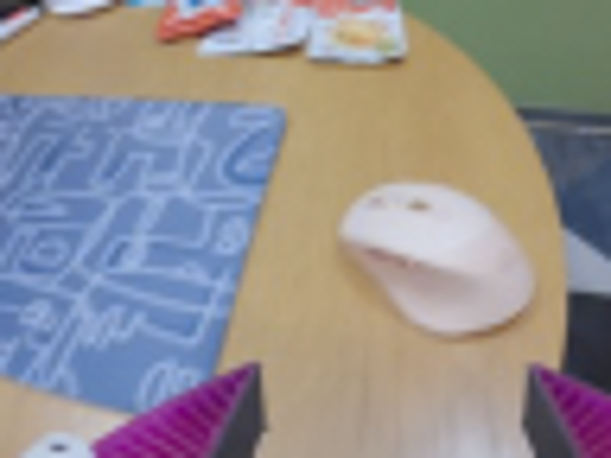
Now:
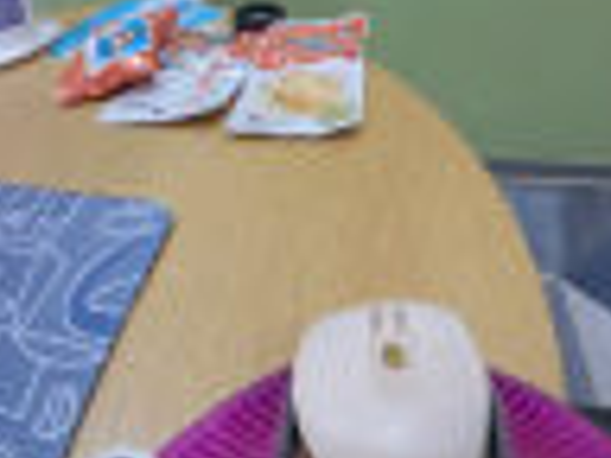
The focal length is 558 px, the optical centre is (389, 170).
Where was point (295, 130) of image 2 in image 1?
[359, 58]
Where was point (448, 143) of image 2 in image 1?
[467, 68]
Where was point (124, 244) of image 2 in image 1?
[254, 132]
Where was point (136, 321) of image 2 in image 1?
[277, 177]
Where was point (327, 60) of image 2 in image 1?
[372, 10]
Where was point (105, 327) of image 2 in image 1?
[255, 182]
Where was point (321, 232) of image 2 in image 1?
[392, 122]
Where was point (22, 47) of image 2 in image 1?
out of view
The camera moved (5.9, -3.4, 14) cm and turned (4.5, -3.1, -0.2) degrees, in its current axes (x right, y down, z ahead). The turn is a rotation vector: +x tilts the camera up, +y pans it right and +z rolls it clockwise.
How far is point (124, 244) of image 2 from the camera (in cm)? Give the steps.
Same point in image 1: (254, 132)
Lens distortion: too large to triangulate
Estimated depth ≈ 25.6 cm
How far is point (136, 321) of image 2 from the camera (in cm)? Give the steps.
Same point in image 1: (277, 177)
Lens distortion: too large to triangulate
Estimated depth ≈ 22.4 cm
